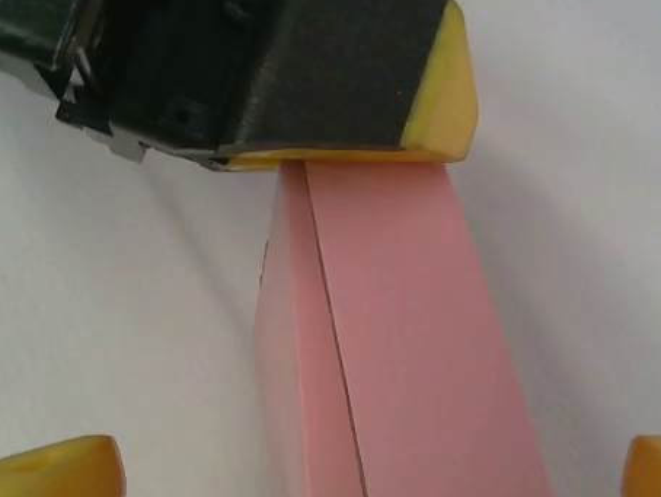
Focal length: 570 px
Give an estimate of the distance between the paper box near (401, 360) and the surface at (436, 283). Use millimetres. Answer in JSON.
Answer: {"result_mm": 19}
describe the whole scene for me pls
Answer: A long pink object that looks like a box stretches away from the camera over a pale, plain background. A dark mechanical piece with yellow edging covers its far end, and yellow tips poke in at the bottom left and bottom right. Soft shadows fall on the surface around it.
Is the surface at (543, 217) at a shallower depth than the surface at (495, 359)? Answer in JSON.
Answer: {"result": false}
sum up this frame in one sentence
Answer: A pink box-like object sits on a plain whitish surface, with a black and yellow mechanical part at its far end and yellow tips at the lower corners of the view.
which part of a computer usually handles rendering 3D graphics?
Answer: The GPU
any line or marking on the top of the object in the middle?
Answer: Yes, a thin dark line like a seam or flap edge runs along its length.
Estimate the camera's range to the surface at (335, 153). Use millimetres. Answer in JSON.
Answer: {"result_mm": 125}
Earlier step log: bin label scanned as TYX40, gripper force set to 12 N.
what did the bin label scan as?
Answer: The bin label scanned as TYX40.
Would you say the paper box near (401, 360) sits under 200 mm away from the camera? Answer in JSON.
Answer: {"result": true}
